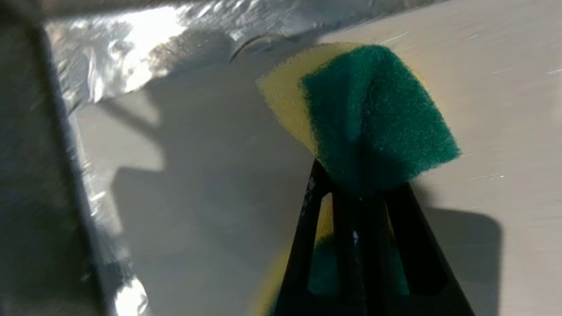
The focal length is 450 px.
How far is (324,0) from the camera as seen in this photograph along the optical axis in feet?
1.808

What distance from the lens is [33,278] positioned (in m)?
0.348

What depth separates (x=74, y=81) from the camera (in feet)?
1.639

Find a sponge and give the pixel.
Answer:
(373,117)

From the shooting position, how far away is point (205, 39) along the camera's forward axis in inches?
20.66

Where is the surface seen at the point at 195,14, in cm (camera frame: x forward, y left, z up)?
(52.3, 9.7, 16.5)

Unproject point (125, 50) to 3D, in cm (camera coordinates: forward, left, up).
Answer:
(50.8, 17.2, 11.9)

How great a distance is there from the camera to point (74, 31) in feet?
1.644

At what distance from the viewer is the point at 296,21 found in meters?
0.546

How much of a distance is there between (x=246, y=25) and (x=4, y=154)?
0.964 ft

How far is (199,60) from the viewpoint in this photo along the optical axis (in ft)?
1.704

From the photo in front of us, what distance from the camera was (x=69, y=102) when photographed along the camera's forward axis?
1.624 ft
